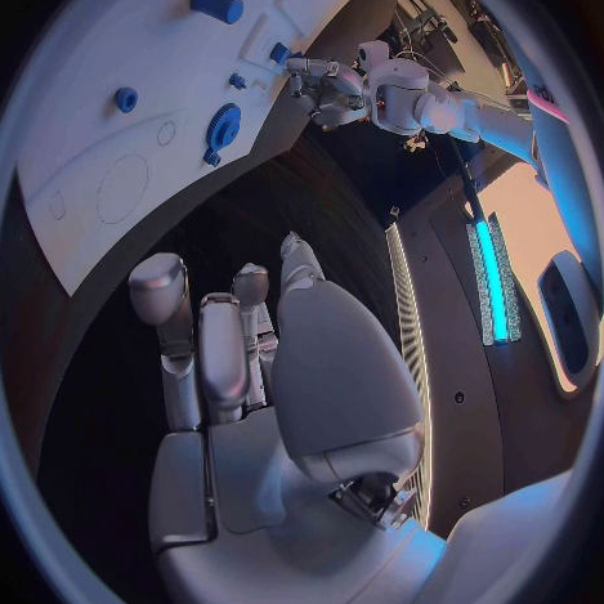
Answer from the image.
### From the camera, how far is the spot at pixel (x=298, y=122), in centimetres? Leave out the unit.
47.3

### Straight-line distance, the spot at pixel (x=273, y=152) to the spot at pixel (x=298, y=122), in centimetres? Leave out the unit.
12.3

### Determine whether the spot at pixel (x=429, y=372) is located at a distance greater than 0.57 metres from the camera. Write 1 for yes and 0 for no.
1

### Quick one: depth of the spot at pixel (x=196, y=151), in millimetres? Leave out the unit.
172

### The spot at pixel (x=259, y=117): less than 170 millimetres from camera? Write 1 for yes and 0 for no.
0

